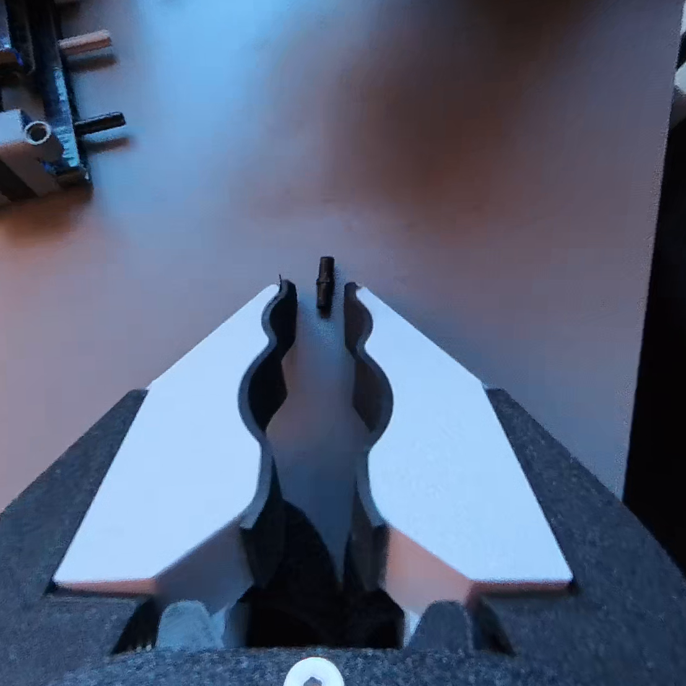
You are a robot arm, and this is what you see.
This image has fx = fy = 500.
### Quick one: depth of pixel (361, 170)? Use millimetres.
166 mm.

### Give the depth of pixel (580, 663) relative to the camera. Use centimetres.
It's 5.7 cm away.

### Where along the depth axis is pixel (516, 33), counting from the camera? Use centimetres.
Pixel (516, 33) sits about 18.4 cm away.

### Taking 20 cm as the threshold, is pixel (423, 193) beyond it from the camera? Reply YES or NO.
NO

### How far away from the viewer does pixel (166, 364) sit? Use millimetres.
Somewhere near 145 mm.

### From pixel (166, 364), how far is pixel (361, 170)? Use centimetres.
Just about 8.9 cm.

